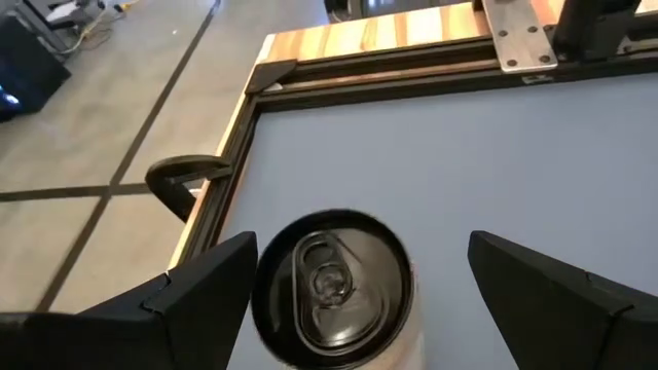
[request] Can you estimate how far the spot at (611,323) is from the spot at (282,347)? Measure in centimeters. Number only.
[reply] 8.8
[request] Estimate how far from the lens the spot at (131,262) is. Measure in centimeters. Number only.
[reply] 137.4
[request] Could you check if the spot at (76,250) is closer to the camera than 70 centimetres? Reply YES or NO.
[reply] NO
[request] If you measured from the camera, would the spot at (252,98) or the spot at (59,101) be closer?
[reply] spot at (252,98)
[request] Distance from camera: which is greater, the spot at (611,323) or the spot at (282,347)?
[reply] spot at (282,347)
